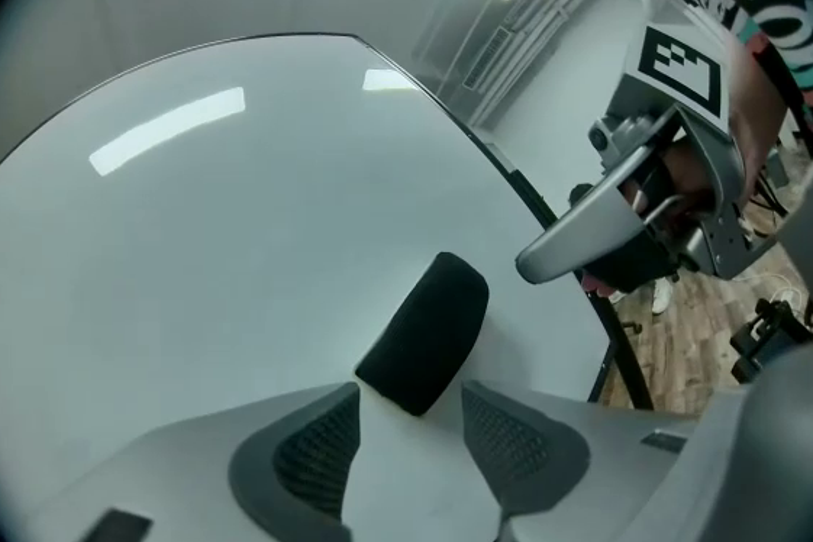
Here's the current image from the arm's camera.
The eraser @ (425,334) is how far from the whiteboard @ (212,238) in m? A rough figure will do. Just the number. Answer: 0.17
What would you say the width of the eraser @ (425,334) is in m? A rough figure will do. Just the number. Answer: 0.05
